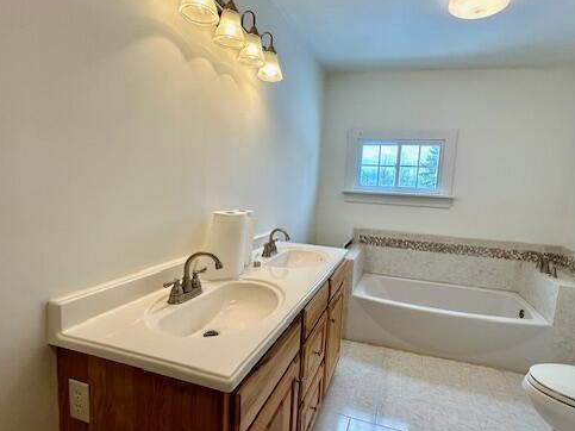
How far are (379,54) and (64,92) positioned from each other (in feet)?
7.70

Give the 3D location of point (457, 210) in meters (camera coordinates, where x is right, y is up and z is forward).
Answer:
(1.60, 0.05, 2.76)

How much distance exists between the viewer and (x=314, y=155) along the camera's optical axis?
2985mm

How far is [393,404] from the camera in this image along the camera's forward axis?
1.75 meters

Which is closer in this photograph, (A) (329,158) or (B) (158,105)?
(B) (158,105)

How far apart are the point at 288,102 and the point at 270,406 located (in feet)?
6.30

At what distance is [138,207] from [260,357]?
68 cm

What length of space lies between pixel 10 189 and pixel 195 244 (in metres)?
0.72

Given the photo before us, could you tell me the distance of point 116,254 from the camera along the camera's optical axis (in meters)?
1.07

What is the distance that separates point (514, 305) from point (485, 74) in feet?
6.64

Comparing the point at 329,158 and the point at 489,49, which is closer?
the point at 489,49

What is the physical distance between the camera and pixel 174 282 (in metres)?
1.11

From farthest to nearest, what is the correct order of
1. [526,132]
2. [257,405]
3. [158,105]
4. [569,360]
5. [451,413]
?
[526,132] → [569,360] → [451,413] → [158,105] → [257,405]

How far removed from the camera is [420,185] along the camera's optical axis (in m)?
2.90

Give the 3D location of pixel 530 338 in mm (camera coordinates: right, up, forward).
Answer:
(1745, -884, 2041)

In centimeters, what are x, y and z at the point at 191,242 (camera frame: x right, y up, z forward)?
(-41, -12, 141)

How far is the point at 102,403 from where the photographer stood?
0.84m

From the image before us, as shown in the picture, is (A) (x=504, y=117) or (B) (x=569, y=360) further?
(A) (x=504, y=117)

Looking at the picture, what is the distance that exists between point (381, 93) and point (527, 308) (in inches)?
88.7

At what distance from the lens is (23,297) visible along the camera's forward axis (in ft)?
2.73

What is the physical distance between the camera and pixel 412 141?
288 cm

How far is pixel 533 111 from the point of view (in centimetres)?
250

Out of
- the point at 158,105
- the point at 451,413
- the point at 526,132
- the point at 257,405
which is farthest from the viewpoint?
the point at 526,132
